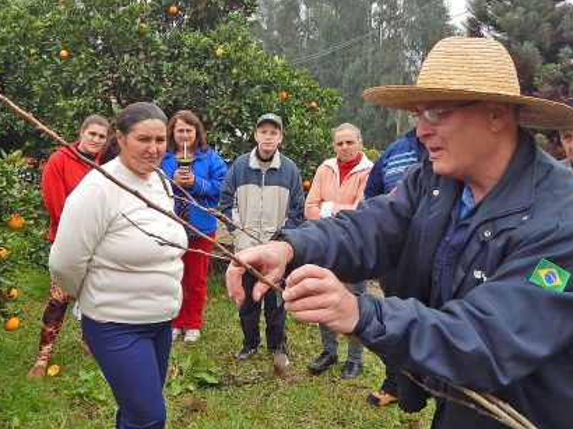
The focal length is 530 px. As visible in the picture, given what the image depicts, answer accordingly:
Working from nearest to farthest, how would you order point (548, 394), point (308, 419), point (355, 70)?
point (548, 394) < point (308, 419) < point (355, 70)

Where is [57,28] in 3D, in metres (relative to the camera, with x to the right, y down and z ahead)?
(-2.96, -2.40, 6.58)

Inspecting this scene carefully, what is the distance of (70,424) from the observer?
11.9 feet

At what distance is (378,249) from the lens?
1.83 meters

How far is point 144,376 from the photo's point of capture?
2.49m

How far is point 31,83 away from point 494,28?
39.2 ft

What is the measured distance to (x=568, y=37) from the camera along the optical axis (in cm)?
1298

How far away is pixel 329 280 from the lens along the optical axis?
48.0 inches

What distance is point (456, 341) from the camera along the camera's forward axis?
1216 millimetres

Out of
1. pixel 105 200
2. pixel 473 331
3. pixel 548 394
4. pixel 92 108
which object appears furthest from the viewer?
pixel 92 108

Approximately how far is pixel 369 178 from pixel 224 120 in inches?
121

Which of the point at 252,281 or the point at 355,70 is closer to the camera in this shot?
the point at 252,281

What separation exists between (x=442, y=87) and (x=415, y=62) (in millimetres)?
27767

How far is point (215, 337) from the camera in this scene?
5337 mm

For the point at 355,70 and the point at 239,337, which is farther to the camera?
the point at 355,70

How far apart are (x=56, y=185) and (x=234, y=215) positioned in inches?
60.4

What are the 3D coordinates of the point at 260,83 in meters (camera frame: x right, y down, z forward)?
(-0.33, -1.68, 6.63)

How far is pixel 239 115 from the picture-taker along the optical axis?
21.4ft

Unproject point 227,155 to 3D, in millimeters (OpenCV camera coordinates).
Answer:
(-756, -751, 6648)

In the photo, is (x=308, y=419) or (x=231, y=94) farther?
(x=231, y=94)

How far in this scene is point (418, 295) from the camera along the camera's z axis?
70.1 inches

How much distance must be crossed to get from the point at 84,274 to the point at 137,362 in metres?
0.49

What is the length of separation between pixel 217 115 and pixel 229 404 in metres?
3.61
